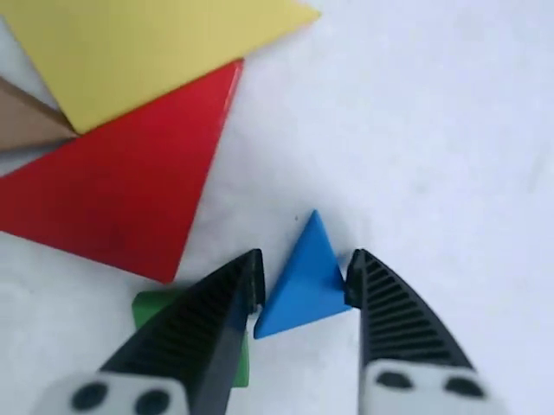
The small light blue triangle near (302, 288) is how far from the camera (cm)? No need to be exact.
Roughly 12 cm.

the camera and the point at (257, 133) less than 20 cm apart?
yes

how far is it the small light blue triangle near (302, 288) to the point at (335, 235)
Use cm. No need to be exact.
roughly 2 cm

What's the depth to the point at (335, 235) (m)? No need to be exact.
Roughly 0.12 m from the viewpoint.

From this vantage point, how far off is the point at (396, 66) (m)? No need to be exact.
About 0.10 m from the camera.

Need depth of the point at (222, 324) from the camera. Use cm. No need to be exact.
Roughly 9 cm.

